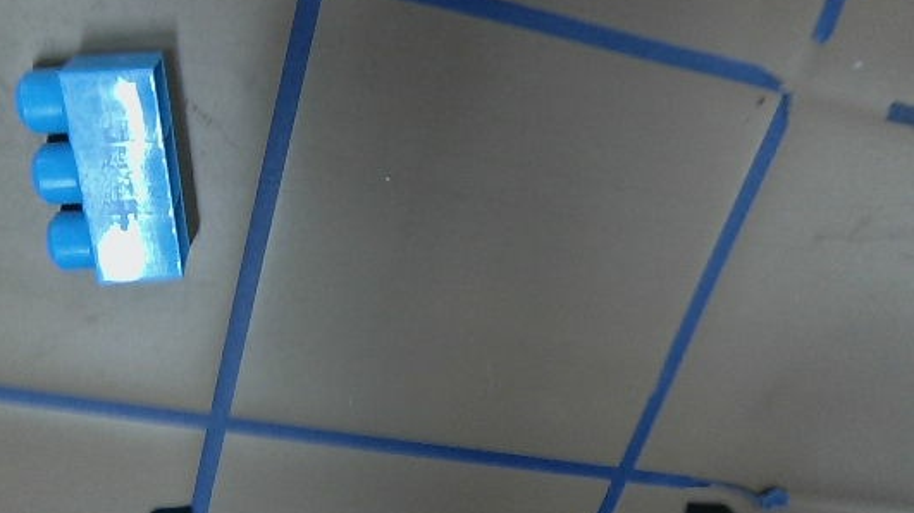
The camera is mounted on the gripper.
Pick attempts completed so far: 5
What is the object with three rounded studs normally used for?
Building things in play
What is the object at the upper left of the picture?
A toy building brick
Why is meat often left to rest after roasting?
Resting helps the meat keep its juices when it is cut.
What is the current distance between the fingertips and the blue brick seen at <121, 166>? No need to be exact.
~9 in
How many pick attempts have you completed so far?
I have completed 5 pick attempts so far.
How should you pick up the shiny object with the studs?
Grip it gently across its flat sides
